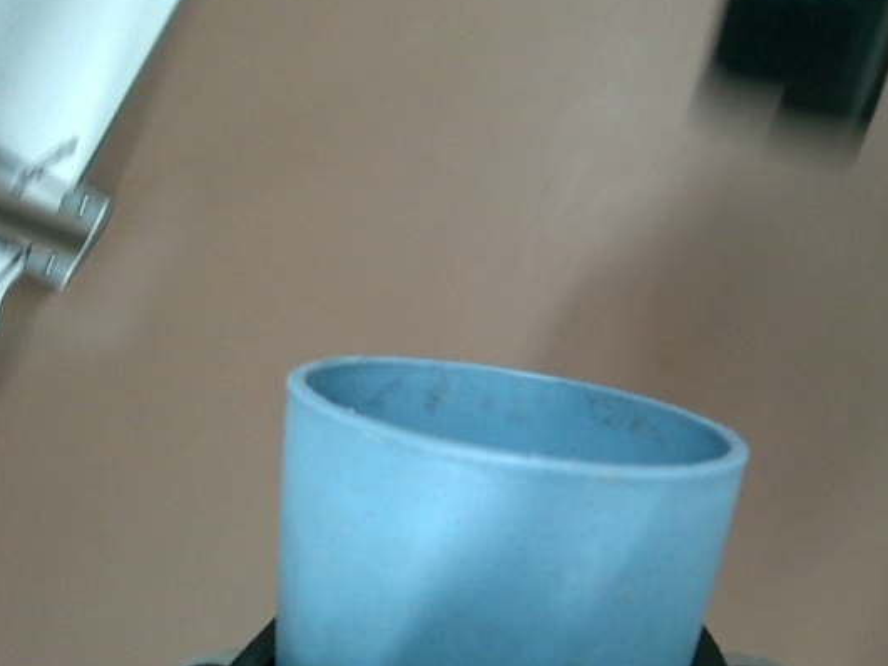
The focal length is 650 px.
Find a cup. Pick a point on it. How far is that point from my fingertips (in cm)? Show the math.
Where the fingertips would meet: pixel (491, 628), depth ≈ 16.4 cm
Cup: pixel (502, 536), depth ≈ 9.3 cm
Forward = object depth − fingertip depth = 9.3 − 16.4 = -7.1 cm
Right of the fingertips ≈ 0.6 cm
Down from the fingertips ≈ -4.0 cm
Total distance = √(forward² + right² + down²) = √((-7.1)² + 0.6² + (-4.0)²) = 8.2 cm
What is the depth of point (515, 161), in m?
0.538
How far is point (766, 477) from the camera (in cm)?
51.3
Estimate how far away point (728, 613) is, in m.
0.510
